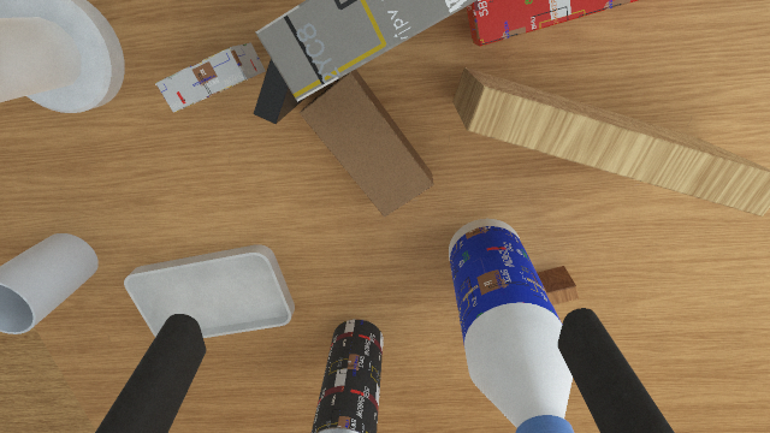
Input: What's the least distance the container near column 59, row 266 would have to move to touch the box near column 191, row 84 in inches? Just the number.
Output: 7.7
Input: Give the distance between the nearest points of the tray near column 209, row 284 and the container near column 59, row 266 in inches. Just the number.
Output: 1.3
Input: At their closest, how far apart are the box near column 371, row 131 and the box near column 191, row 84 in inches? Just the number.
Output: 1.6
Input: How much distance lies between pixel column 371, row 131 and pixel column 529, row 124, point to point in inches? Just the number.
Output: 4.7
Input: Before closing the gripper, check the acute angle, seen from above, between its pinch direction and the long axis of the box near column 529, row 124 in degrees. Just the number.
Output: 16
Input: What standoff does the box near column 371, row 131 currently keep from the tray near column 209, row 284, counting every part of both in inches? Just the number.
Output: 4.7
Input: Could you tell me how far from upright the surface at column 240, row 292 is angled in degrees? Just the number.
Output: 90
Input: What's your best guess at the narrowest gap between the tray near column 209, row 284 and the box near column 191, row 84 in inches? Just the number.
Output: 5.4
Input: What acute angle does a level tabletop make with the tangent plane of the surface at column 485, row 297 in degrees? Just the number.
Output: 90
